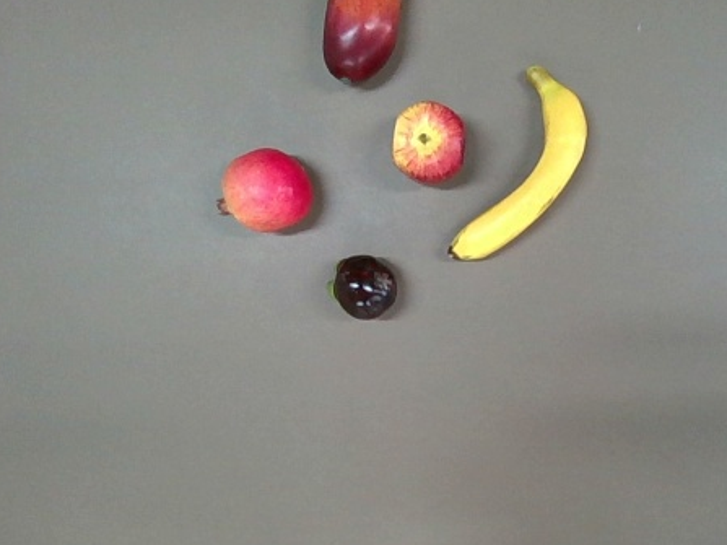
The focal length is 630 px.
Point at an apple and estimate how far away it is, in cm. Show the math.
Location: (430, 130)
Edges: (428, 101), (428, 184)
Apparent span = 184 - 101 = 83 px
Physical span ≈ 7.0 cm
Distance = focal length * physical span / apparent span = 630 * 7.0 / 83 = 53.1 cm
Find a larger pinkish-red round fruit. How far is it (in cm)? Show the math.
Location: (267, 187)
Edges: (227, 171), (308, 211)
Apparent span = sqrt((308 - 227)^2 + (211 - 171)^2) = 90 px
Physical span ≈ 7.8 cm
Distance = focal length * physical span / apparent span = 630 * 7.8 / 90 = 54.6 cm
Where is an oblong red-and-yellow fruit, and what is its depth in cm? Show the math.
Location: (365, 0)
Edges: (325, 13), (399, 19)
Apparent span = sqrt((399 - 325)^2 + (19 - 13)^2) = 74 px
Physical span ≈ 6.5 cm
Distance = focal length * physical span / apparent span = 630 * 6.5 / 74 = 55.3 cm
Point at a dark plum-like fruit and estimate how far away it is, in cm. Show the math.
Location: (365, 280)
Edges: (330, 287), (396, 287)
Apparent span = 396 - 330 = 66 px
Physical span ≈ 6.1 cm
Distance = focal length * physical span / apparent span = 630 * 6.1 / 66 = 58.2 cm
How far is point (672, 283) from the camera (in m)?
0.619
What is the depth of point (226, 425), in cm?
66.3
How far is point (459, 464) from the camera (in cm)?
65.7
